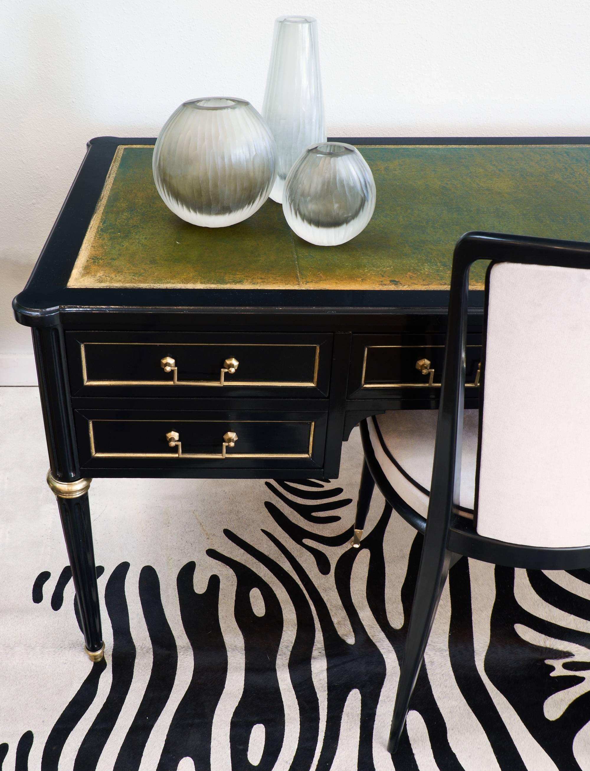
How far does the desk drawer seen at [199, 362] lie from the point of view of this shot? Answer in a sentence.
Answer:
The camera sees the desk drawer seen at [199, 362] at a depth of 1.54 m.
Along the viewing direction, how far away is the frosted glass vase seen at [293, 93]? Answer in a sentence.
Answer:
The frosted glass vase seen at [293, 93] lies at roughly 1.72 m from the camera.
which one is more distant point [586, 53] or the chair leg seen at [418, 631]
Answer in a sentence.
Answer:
Of point [586, 53] and the chair leg seen at [418, 631], the more distant from the viewpoint is point [586, 53].
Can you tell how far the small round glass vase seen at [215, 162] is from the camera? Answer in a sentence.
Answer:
The range from the camera to the small round glass vase seen at [215, 162] is 1.58 m.
